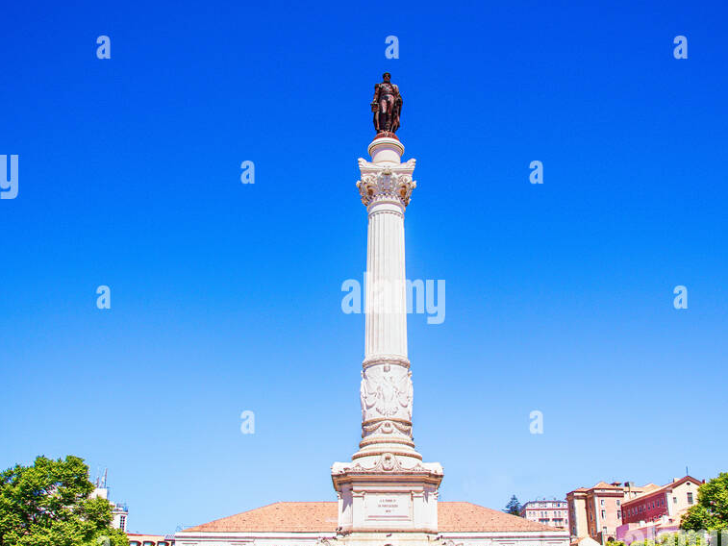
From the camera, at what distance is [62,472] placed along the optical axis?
36.9 m

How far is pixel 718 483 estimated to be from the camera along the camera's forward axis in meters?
37.5

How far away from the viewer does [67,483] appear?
36.9m

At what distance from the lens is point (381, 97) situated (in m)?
33.9

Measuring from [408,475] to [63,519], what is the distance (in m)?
19.6

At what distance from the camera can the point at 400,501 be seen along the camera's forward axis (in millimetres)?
25419

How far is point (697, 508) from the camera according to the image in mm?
37967

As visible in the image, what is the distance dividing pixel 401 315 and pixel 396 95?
34.4 feet

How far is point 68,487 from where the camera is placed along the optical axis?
121ft

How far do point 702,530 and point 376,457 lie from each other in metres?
21.0

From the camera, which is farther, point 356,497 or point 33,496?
point 33,496

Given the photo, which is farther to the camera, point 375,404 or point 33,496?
point 33,496

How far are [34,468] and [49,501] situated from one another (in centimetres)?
175

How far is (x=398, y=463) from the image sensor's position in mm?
25957

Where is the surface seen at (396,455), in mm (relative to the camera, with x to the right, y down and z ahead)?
(1169, 6488, 26279)

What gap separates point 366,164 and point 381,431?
1146cm

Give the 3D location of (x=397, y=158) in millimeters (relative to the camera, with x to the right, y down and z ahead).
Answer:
(1459, -4844, 32534)

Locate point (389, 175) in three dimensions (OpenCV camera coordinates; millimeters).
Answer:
(1069, -4032, 31860)

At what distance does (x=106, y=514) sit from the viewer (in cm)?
3815

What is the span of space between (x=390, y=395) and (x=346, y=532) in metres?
5.30
